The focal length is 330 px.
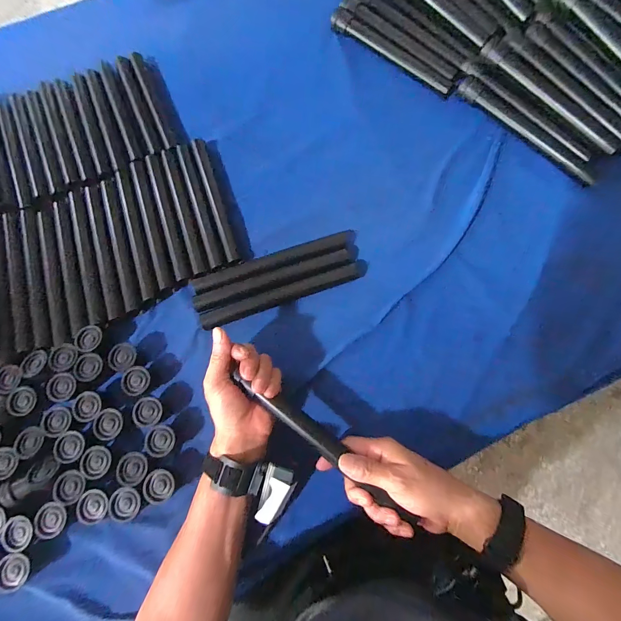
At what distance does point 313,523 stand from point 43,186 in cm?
63.1

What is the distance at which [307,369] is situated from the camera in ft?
1.399

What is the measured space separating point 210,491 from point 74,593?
0.713 ft

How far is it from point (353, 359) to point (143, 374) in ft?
0.873

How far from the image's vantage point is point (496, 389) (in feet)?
1.393

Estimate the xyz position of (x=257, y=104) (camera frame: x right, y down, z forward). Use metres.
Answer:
(-0.093, -0.361, 0.571)

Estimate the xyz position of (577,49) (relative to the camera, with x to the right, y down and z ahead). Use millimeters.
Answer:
(406, -397, 498)

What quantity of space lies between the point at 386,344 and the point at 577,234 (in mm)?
320

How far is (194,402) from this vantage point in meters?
0.425

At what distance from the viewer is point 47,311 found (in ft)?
1.486

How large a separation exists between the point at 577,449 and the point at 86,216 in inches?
58.68

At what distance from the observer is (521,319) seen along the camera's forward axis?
17.37 inches

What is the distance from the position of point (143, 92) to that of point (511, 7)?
0.615 meters

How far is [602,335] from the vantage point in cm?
43.7

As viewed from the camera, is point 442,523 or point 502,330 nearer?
point 442,523

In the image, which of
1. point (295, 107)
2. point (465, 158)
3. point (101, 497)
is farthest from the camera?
point (295, 107)

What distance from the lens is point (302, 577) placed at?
1.378 ft

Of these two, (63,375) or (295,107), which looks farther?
(295,107)

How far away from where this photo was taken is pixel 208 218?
486 millimetres

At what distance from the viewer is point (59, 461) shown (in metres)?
0.380

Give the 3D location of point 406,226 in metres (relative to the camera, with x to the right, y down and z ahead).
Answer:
(0.144, -0.126, 0.489)

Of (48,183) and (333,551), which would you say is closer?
(333,551)

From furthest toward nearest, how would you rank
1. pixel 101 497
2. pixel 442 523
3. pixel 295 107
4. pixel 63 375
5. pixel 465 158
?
pixel 295 107, pixel 465 158, pixel 63 375, pixel 101 497, pixel 442 523
